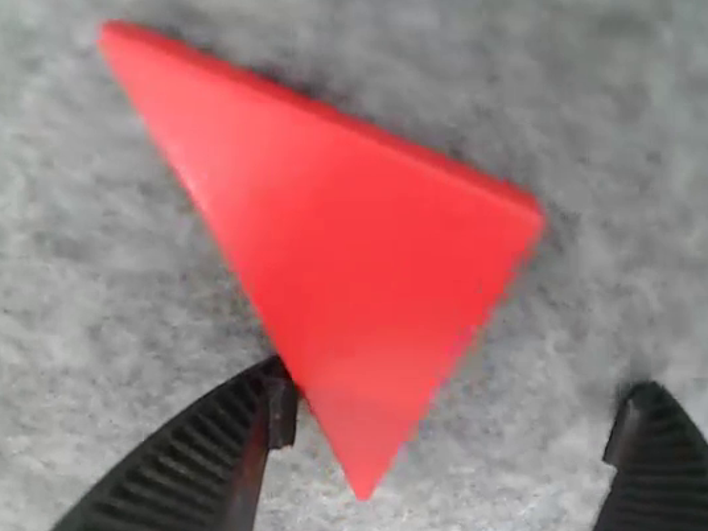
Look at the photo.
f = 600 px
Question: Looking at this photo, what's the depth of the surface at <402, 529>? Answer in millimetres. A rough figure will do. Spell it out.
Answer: one hundred thirty-seven millimetres

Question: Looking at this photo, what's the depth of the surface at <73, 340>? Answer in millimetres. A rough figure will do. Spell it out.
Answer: one hundred eighteen millimetres

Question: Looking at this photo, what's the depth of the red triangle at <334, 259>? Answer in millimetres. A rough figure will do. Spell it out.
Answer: ninety-eight millimetres

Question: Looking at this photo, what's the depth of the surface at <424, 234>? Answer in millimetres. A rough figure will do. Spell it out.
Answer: ninety-four millimetres

